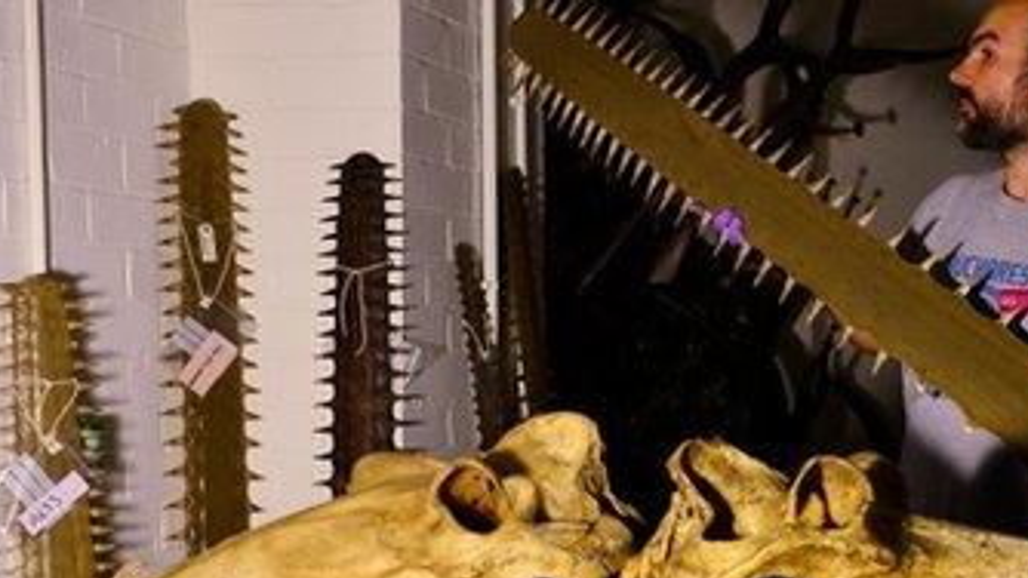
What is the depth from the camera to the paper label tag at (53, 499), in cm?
274.4
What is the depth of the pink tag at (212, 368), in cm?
318.2
